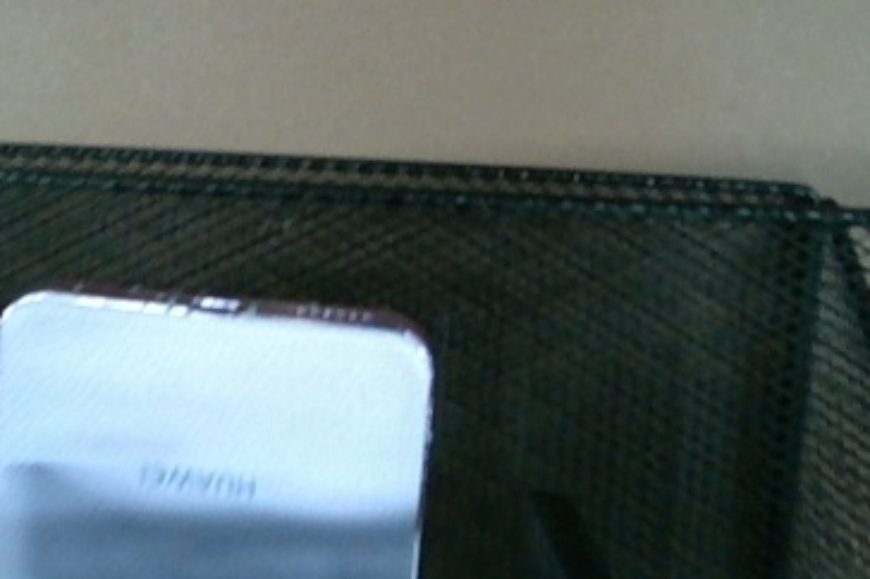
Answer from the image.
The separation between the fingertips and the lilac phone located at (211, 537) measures 0.4 inches.
